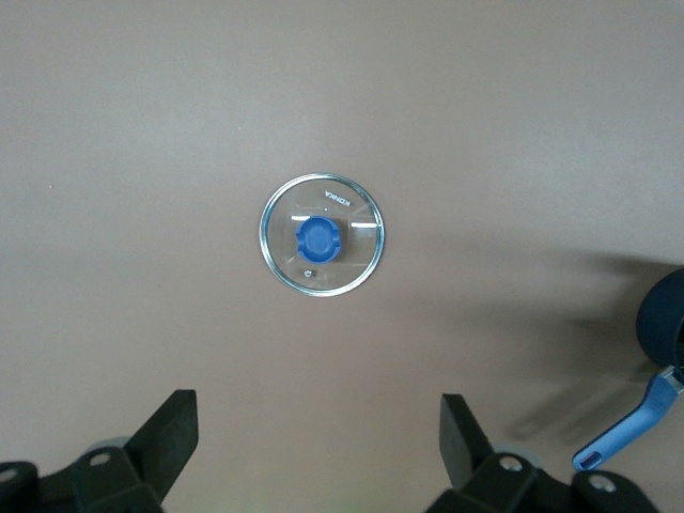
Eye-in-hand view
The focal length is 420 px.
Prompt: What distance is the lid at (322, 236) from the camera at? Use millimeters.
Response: 523 mm

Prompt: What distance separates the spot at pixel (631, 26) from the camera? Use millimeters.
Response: 519 mm

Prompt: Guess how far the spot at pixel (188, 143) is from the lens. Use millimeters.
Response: 567 mm

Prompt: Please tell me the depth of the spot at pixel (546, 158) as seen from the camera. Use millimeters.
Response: 551 mm

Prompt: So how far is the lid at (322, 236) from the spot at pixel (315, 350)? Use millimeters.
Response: 186 mm

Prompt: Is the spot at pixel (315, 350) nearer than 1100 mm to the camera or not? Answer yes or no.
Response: Yes

